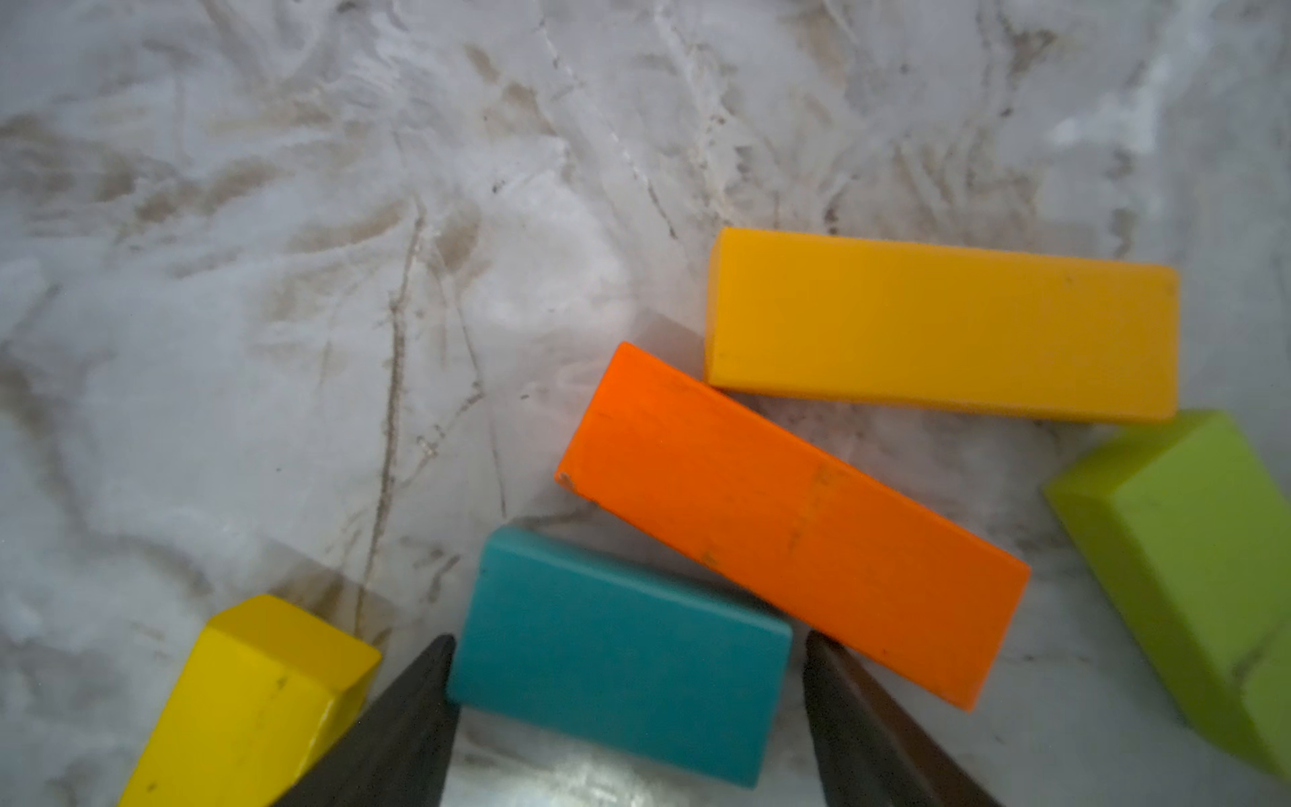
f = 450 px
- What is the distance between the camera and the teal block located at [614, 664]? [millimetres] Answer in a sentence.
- The camera sees the teal block located at [614, 664] at a depth of 83 millimetres.
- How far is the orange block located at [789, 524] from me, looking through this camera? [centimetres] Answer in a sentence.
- The orange block located at [789, 524] lies at roughly 9 centimetres from the camera.
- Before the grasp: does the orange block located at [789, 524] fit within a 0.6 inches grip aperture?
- no
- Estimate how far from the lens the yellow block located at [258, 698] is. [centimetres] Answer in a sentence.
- The distance from the camera to the yellow block located at [258, 698] is 8 centimetres.
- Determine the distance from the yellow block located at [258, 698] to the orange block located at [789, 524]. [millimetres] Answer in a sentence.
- Measured point to point, the yellow block located at [258, 698] and the orange block located at [789, 524] are 103 millimetres apart.
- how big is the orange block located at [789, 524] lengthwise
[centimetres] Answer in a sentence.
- End to end, the orange block located at [789, 524] spans about 9 centimetres.
